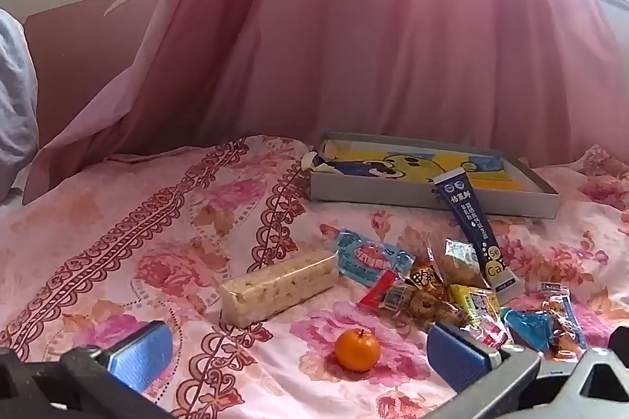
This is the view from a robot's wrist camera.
Copying the photo's arrangement of the small orange seen at (356, 351) and the dark blue stick sachet seen at (477, 231) onto a shelf, which side would the dark blue stick sachet seen at (477, 231) occupy, right or left?
Answer: right
Cutting away the image from the bottom up, is the pale wrapped cracker bar gone before the small orange seen at (356, 351)?
Answer: no
If this photo were flipped upside down, would the small orange seen at (356, 351) appear above the pale wrapped cracker bar?
Answer: yes
Is the x-value of the dark blue stick sachet seen at (477, 231) larger than that of the small orange seen at (356, 351) in the image?
Answer: yes
